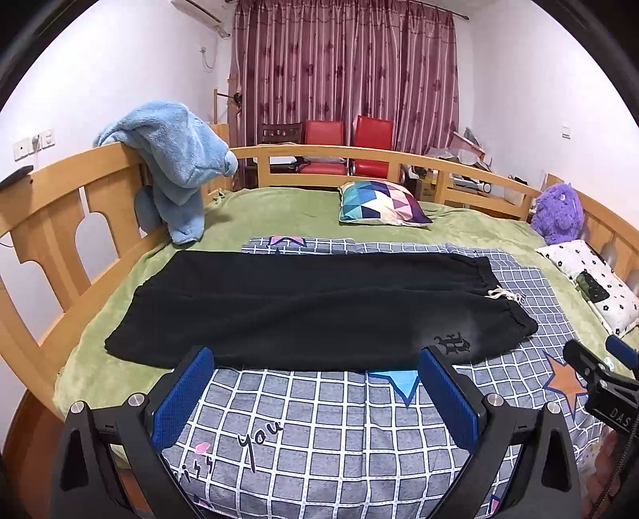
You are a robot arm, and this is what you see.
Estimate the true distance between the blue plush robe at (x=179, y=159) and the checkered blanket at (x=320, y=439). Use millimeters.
737
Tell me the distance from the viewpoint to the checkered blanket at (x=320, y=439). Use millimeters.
283
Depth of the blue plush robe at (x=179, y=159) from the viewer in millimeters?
563
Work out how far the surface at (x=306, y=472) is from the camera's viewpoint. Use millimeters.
242
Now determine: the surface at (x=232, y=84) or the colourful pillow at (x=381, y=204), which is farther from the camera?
surface at (x=232, y=84)
